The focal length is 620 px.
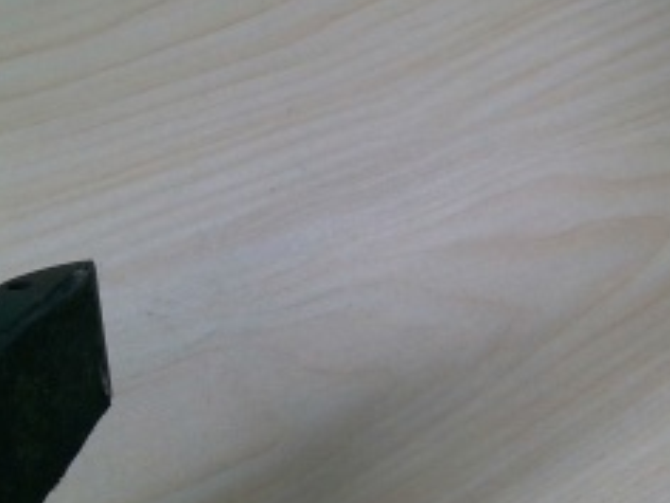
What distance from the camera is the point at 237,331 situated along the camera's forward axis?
6.30 inches

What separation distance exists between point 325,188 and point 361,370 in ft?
0.17

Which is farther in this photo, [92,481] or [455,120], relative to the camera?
[455,120]

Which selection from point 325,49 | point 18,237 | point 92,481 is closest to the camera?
point 92,481

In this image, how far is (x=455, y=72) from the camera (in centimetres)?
19.5

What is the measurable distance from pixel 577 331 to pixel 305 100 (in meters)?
0.10

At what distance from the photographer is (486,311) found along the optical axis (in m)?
0.16

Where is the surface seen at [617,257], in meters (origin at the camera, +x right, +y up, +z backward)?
(0.081, -0.002, -0.172)

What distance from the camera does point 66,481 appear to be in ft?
0.47

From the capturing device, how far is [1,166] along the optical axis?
6.96 inches

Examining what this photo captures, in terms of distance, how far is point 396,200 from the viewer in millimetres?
177

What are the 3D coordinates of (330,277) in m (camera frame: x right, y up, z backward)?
(-0.001, -0.007, -0.167)

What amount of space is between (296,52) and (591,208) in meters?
0.10

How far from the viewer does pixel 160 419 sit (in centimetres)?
15.1

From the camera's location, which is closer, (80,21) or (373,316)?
(373,316)

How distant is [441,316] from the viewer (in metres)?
0.16

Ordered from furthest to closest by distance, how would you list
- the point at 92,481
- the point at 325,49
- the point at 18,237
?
the point at 325,49, the point at 18,237, the point at 92,481

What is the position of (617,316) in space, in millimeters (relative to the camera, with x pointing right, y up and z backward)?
(78, -18, -165)

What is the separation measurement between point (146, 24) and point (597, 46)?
0.475 feet

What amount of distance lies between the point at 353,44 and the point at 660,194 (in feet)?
0.34

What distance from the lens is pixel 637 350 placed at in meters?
0.16

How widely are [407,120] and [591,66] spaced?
65mm

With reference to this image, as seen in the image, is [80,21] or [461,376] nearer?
[461,376]
